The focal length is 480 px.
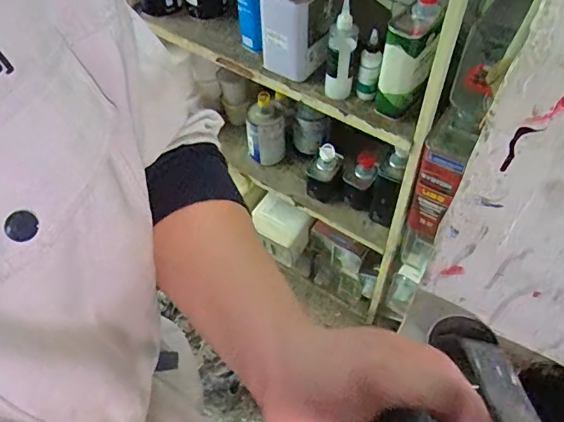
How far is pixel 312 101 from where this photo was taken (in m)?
0.865

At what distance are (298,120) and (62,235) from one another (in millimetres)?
893

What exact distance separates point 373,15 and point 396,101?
17.2 cm

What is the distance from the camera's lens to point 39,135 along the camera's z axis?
0.727ft

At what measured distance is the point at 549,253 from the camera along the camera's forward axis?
36.0 cm

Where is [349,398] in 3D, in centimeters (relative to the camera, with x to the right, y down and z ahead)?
(3.4, 9.4, 24.2)

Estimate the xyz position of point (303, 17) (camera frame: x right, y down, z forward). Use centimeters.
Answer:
(3.3, -30.2, 74.3)

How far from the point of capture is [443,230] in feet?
1.396

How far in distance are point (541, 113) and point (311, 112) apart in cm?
78.7

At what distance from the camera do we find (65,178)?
0.235m

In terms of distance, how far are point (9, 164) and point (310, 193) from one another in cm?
98.9

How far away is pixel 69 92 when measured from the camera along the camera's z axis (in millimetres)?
239

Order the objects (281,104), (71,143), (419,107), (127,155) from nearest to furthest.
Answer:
(71,143)
(127,155)
(419,107)
(281,104)

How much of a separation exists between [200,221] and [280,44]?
537mm

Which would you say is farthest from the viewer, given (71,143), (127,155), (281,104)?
(281,104)

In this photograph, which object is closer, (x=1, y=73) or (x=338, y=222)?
(x=1, y=73)

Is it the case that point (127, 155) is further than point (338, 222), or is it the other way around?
point (338, 222)

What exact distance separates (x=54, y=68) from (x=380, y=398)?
222 mm

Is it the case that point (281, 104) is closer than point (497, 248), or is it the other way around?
point (497, 248)

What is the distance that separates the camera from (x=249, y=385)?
294mm

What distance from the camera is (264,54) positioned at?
857mm

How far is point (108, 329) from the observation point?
0.313 meters

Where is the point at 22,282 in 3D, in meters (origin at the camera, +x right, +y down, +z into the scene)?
(-0.123, 0.034, 0.232)
